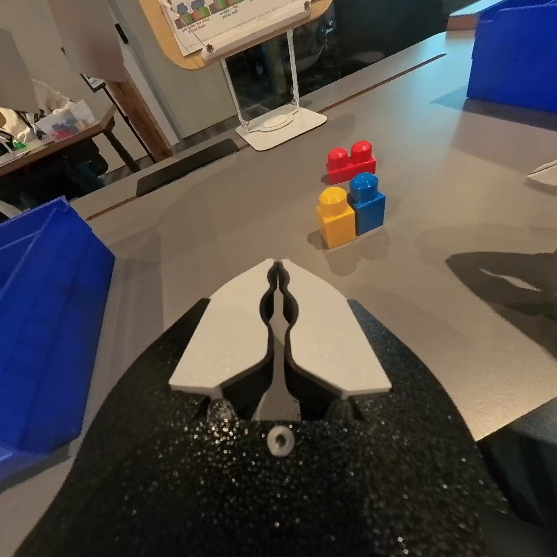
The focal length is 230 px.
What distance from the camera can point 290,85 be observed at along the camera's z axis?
2.923m

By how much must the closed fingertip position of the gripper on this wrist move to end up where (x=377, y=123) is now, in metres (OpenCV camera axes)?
(0.179, -0.271, 0.279)

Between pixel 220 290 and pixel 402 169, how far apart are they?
1.072 ft

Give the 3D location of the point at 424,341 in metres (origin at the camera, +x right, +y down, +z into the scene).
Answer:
(0.109, 0.047, 0.174)

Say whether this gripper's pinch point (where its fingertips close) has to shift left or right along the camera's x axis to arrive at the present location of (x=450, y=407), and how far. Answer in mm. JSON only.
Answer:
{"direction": "right", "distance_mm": 44}

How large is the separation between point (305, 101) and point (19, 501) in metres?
0.821

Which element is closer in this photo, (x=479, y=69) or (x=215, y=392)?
(x=215, y=392)

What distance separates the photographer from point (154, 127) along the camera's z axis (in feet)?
7.028

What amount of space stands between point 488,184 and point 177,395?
1.143ft

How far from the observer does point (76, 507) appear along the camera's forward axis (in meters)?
0.044

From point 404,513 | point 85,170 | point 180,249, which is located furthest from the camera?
point 85,170

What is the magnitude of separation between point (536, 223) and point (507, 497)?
22.0 cm

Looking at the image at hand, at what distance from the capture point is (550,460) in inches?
6.50

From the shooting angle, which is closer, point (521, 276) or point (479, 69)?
point (521, 276)

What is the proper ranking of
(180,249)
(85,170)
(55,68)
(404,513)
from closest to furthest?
(404,513) < (180,249) < (85,170) < (55,68)

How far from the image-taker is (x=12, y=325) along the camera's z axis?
0.183m

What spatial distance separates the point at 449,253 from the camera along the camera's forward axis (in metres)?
0.214

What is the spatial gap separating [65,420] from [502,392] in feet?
1.054

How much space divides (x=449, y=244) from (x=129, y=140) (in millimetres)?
4231

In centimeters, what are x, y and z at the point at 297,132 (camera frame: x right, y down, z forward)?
(3.9, -30.6, 49.0)

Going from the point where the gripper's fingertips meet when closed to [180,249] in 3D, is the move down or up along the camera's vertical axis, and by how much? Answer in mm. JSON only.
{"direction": "up", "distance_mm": 34}

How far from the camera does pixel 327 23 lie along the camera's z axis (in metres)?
2.683

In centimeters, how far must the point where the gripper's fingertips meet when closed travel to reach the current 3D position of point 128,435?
10.7

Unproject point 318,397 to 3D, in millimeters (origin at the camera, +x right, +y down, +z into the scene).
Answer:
(12, 35, 69)

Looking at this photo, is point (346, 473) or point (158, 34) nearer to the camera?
point (346, 473)

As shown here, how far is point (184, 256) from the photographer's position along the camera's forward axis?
0.328m

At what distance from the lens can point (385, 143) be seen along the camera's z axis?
14.62 inches
